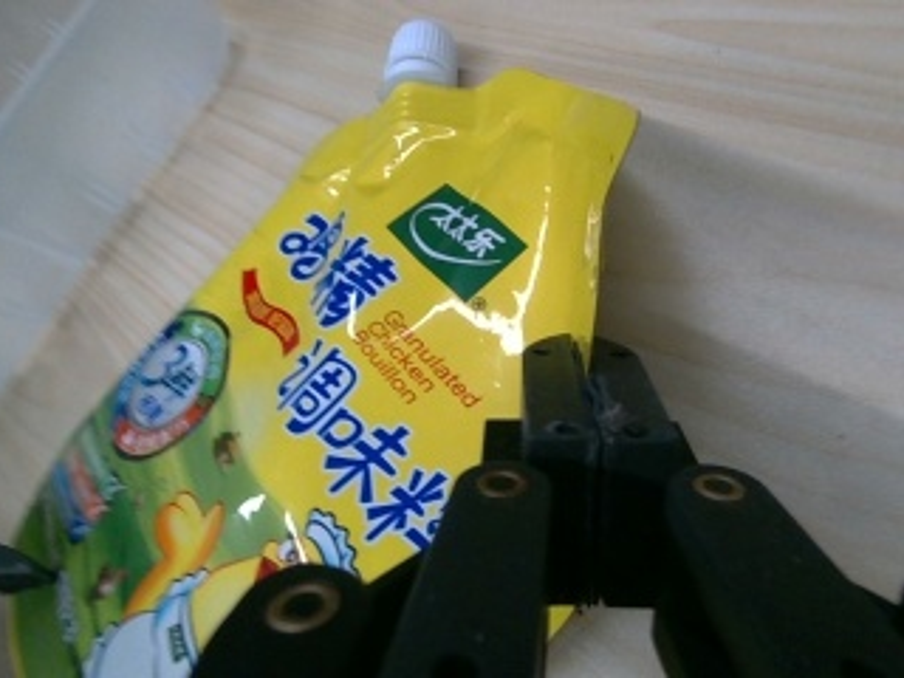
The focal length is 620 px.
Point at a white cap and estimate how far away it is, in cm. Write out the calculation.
Pixel: (419, 52)
Edge pixels: (388, 56), (456, 56)
Size in the image = 456 − 388 = 68 px
True size ≈ 1.9 cm
Distance = focal length × true size ÷ size in the image = 620 × 1.9 ÷ 68 = 17.3 cm
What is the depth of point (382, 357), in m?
0.135
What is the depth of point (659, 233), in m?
0.137
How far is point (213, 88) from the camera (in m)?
0.234
